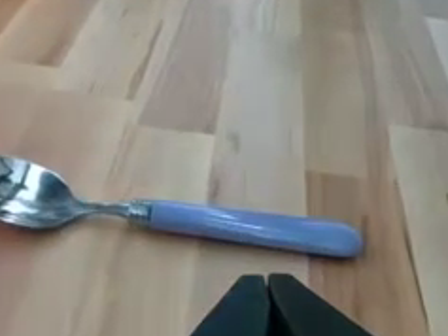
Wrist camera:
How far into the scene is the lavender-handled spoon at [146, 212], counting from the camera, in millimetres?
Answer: 246
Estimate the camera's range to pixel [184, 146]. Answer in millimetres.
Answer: 293
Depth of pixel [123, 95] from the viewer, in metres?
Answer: 0.322
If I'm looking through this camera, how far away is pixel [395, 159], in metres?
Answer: 0.301
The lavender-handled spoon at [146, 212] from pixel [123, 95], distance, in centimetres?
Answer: 9.6
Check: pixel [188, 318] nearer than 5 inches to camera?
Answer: No
